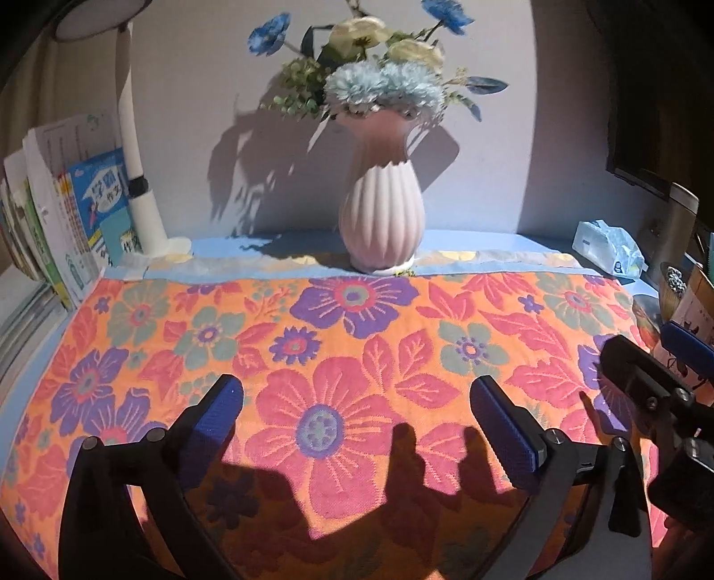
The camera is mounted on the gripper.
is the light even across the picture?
no, bright light hits parts of the scene while strong shadows fall on the wall and the front of the cloth.
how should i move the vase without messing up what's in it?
grip it gently around the body and keep it upright so the flowers don't tip it over or fall out.
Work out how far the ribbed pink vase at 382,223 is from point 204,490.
~25.4 cm
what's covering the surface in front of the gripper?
a bright orange floral cloth
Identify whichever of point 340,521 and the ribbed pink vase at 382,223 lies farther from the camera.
the ribbed pink vase at 382,223
